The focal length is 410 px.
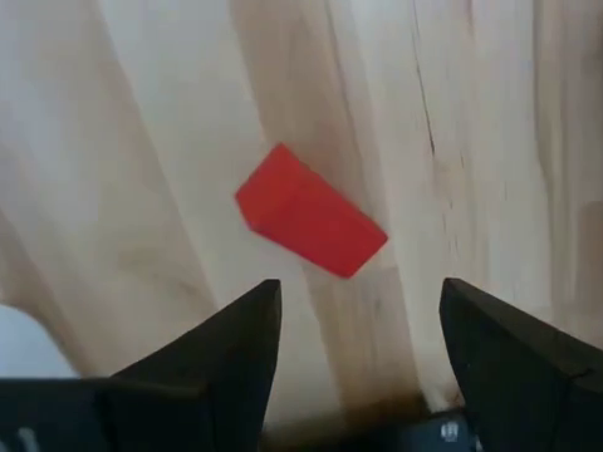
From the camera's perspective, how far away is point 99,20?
14.6cm

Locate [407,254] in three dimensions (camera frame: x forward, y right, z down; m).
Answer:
(0.187, 0.049, 0.013)

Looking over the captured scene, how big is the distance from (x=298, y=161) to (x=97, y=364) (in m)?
0.14

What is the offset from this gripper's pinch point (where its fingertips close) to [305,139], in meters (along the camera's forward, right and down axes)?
(0.057, -0.015, -0.054)

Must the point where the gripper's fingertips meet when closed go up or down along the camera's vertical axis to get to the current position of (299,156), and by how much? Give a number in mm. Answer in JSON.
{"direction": "up", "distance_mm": 48}

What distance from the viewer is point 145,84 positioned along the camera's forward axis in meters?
0.15

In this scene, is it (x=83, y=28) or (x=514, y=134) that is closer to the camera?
(x=83, y=28)

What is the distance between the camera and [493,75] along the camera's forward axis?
6.28 inches

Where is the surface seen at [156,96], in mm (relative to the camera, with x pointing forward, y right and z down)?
(156, -54, -49)

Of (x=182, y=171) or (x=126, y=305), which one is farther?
(x=126, y=305)

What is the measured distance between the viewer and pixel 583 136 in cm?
17.1

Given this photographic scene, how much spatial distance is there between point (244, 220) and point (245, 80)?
5.6 cm

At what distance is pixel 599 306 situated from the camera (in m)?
0.21

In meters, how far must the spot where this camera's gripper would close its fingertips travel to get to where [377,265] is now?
0.08

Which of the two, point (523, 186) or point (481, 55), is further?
point (523, 186)

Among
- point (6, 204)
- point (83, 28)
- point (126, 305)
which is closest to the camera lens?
point (83, 28)

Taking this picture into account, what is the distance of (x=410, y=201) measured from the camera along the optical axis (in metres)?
0.18

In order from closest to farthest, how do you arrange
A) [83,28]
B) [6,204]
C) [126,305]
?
[83,28] < [6,204] < [126,305]

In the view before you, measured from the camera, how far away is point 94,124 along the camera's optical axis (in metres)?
0.16

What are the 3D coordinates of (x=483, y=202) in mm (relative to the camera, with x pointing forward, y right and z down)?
(180, 82, -10)

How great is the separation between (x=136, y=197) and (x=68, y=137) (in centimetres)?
3.2

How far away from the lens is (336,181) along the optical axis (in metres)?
0.17

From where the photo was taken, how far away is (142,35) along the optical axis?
5.83 inches

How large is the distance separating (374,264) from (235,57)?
0.347 ft

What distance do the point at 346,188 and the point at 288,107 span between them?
0.135ft

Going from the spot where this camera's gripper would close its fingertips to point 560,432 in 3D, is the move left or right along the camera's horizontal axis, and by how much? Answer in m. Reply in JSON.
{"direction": "right", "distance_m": 0.022}

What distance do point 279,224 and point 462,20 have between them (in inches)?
4.19
